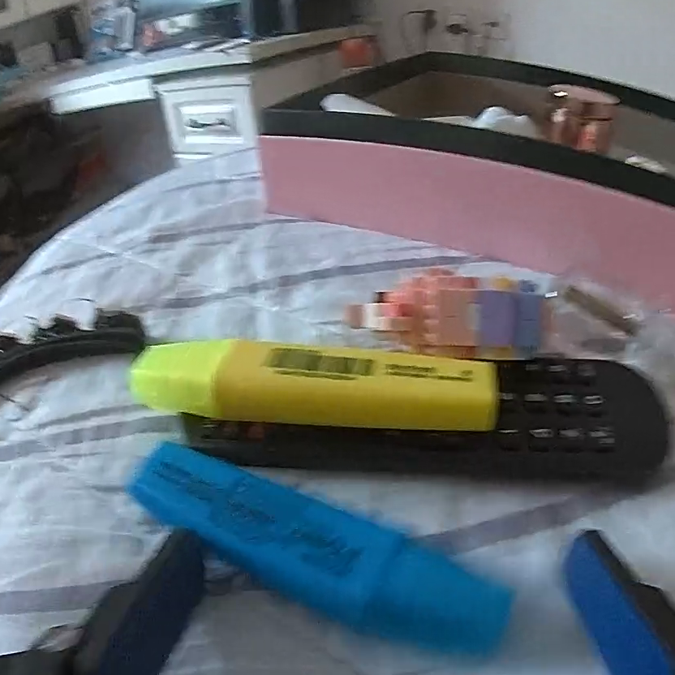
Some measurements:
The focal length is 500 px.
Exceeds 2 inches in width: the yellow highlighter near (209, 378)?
no
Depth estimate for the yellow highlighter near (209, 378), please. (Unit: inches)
about 5.0 inches
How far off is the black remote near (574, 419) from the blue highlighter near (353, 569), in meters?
about 0.073 meters
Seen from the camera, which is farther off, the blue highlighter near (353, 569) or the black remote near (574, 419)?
the black remote
